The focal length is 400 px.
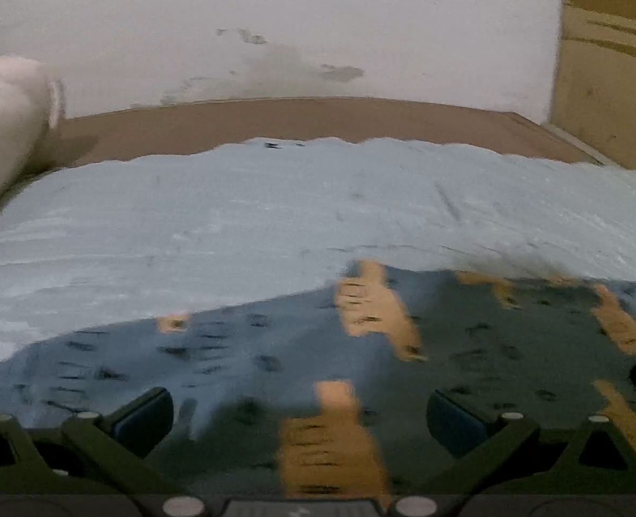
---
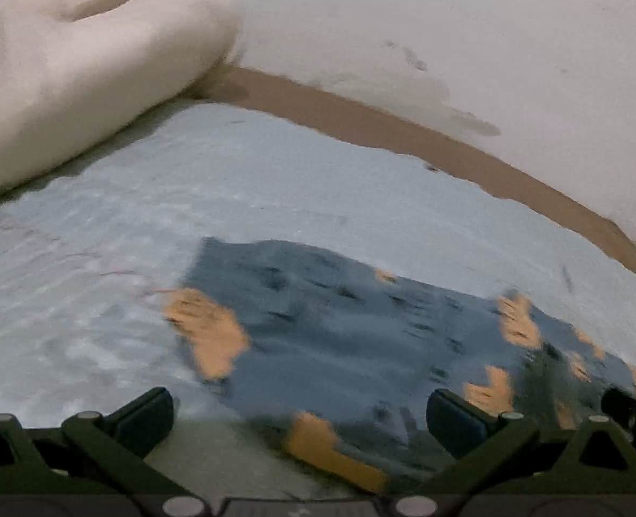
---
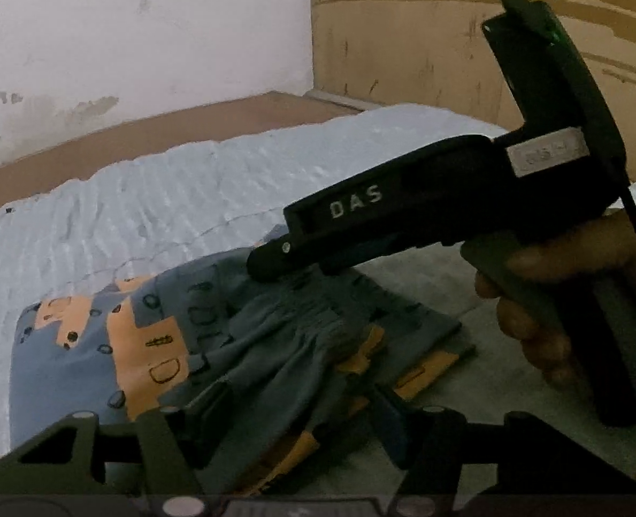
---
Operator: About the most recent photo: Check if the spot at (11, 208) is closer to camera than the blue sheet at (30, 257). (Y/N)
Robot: N
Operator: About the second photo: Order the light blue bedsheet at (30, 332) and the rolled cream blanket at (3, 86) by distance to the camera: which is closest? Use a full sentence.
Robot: Measured from the camera, the closer of the light blue bedsheet at (30, 332) and the rolled cream blanket at (3, 86) is the light blue bedsheet.
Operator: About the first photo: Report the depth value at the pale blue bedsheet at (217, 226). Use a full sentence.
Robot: By my estimate, the pale blue bedsheet at (217, 226) is 0.372 metres from the camera.
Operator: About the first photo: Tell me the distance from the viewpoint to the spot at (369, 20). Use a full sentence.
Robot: The spot at (369, 20) is at a depth of 1.148 metres.
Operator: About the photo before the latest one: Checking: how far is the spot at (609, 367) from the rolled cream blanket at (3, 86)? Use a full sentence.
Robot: The distance separating the spot at (609, 367) and the rolled cream blanket at (3, 86) is roughly 0.584 metres.
